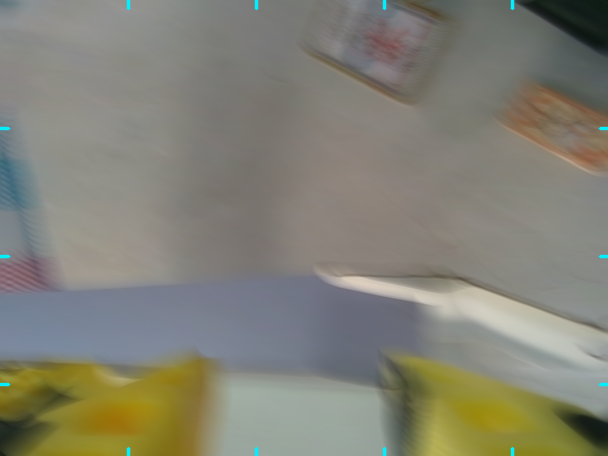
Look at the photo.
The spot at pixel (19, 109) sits 588 mm from the camera.
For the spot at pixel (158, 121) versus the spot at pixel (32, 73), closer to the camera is the spot at pixel (158, 121).
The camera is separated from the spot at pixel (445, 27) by 269 mm.
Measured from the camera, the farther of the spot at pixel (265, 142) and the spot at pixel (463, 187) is the spot at pixel (265, 142).
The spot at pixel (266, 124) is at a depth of 359 mm.
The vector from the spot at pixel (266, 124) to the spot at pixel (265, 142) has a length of 16 mm.
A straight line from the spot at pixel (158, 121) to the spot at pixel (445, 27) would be 307 mm long.
